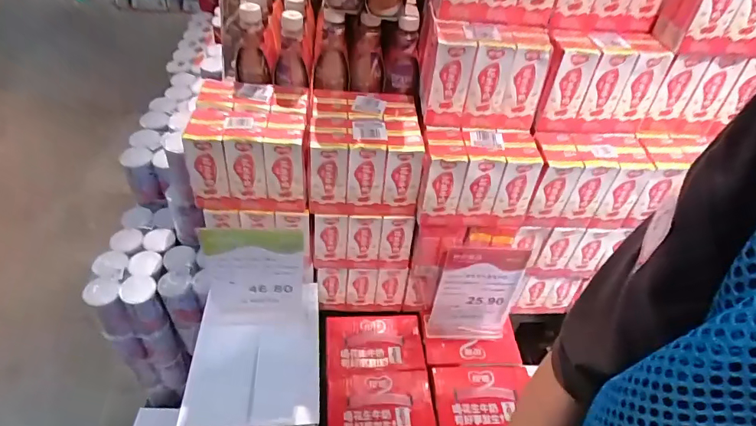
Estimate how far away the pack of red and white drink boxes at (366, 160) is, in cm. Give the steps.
Edges: (366, 93), (366, 214)
Physical size ≈ 19.4 cm
Size in the image = 214 - 93 = 121 px
Focal length ≈ 460 px
Depth = focal length * physical size / size in the image = 460 * 19.4 / 121 = 73.8 cm
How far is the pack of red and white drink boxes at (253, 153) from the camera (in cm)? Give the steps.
Edges: (245, 84), (245, 209)
Physical size ≈ 19.6 cm
Size in the image = 209 - 84 = 125 px
Depth = focal length * physical size / size in the image = 460 * 19.6 / 125 = 72.1 cm
